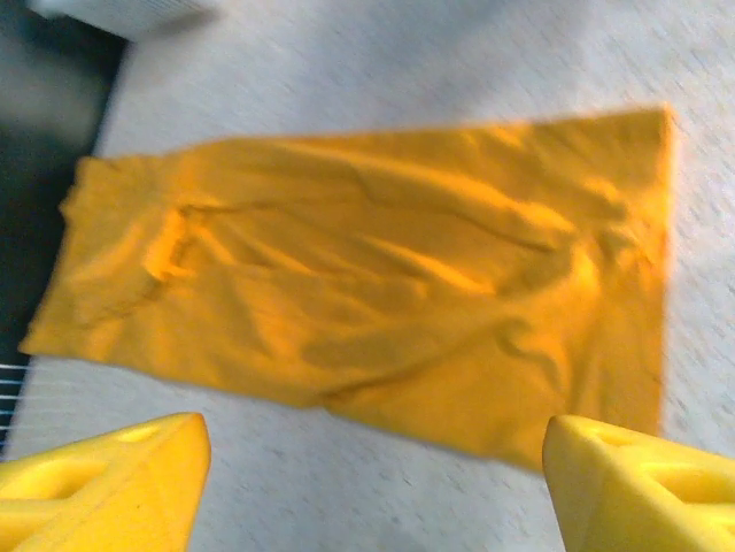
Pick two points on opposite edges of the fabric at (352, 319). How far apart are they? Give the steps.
True size: about 22.6 cm
Edges: (340, 136), (360, 421)
Size in pixels = sqrt((360 - 340)^2 + (421 - 136)^2) = 286 px
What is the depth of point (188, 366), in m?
0.39
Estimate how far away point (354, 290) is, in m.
0.33
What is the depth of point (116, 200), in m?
0.51
